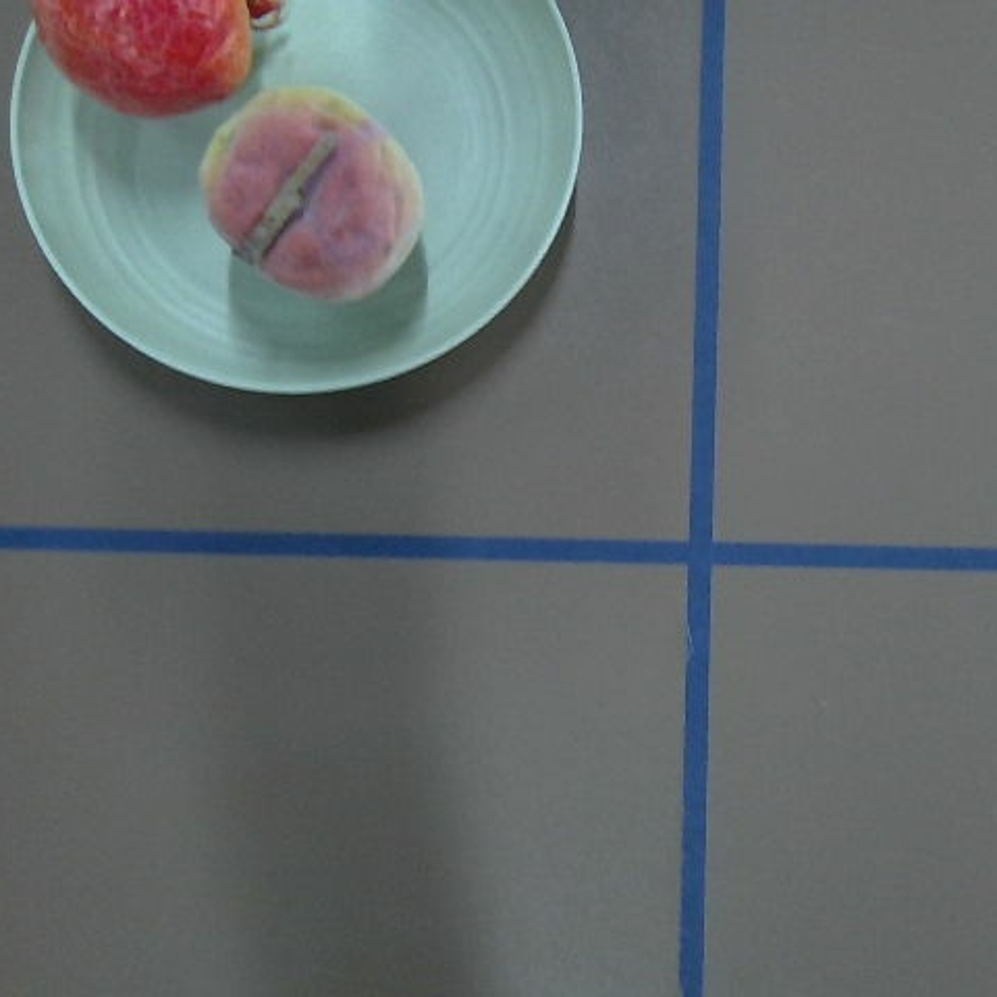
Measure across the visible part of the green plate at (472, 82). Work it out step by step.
True size ~ 22.3 cm
Edge pixels: (21, 196), (570, 196)
Apparent size = 570 - 21 = 549 px
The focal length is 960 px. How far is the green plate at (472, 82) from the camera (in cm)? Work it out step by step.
Distance = focal length * true size / apparent size = 960 * 22.3 / 549 = 39.0 cm
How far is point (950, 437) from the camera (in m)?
0.425
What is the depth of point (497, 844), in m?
0.407
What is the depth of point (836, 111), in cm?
43.2
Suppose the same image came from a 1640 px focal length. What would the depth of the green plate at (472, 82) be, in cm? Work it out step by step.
Distance = focal length * true size / apparent size = 1640 * 22.3 / 549 = 66.6 cm
